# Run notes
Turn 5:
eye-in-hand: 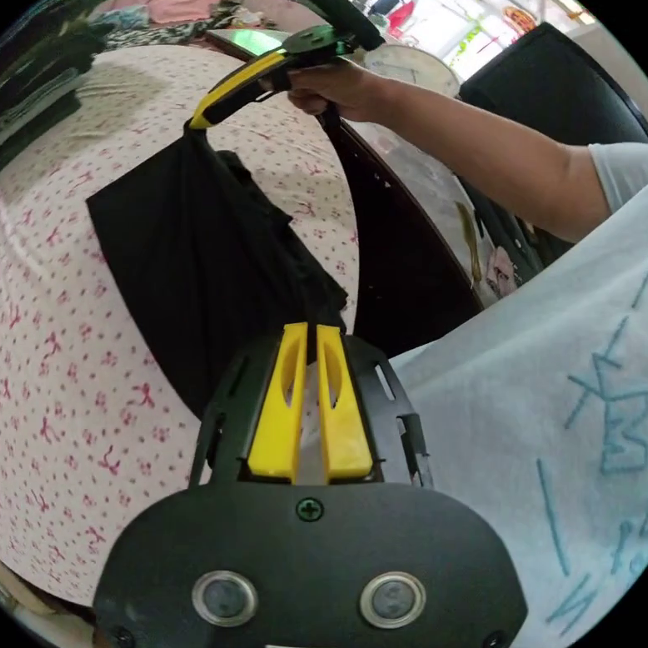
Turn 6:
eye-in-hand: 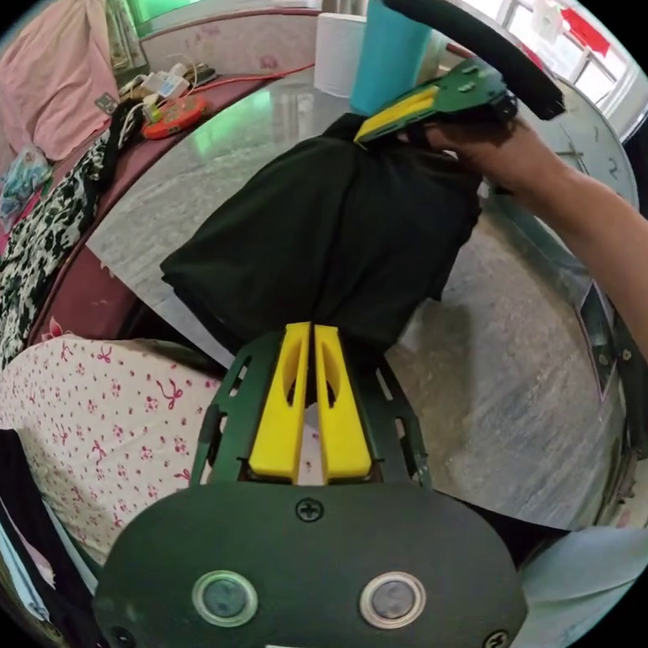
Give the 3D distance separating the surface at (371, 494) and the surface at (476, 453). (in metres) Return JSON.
{"value_m": 0.196}

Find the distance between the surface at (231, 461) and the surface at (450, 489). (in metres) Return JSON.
{"value_m": 0.205}

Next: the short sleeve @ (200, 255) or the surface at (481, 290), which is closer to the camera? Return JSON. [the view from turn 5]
{"value": "short sleeve @ (200, 255)"}

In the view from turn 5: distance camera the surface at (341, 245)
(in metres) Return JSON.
{"value_m": 0.325}

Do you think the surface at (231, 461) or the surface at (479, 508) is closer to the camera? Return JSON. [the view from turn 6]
{"value": "surface at (231, 461)"}

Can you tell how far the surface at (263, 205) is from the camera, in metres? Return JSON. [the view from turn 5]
{"value_m": 0.270}

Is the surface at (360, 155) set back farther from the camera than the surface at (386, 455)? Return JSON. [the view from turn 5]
{"value": true}

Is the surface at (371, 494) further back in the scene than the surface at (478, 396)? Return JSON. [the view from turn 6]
{"value": false}

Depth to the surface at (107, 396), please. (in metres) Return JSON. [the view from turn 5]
{"value_m": 0.169}

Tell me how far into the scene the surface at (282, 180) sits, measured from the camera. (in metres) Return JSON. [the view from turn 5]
{"value_m": 0.303}

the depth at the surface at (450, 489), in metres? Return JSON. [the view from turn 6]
{"value_m": 0.161}

